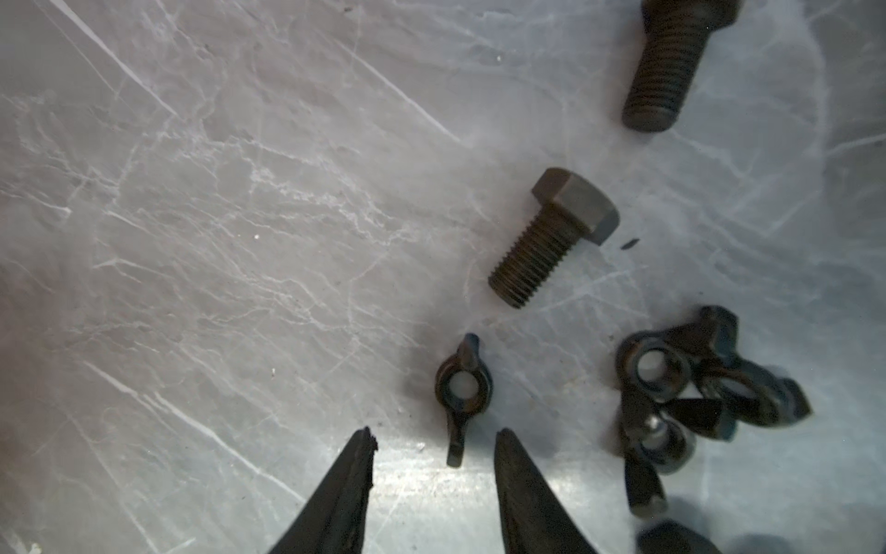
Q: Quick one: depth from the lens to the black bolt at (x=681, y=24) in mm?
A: 88
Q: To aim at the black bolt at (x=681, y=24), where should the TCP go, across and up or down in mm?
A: 72 right, 106 up
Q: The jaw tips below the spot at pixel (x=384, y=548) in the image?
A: no
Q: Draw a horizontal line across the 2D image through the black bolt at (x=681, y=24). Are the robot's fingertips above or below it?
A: below
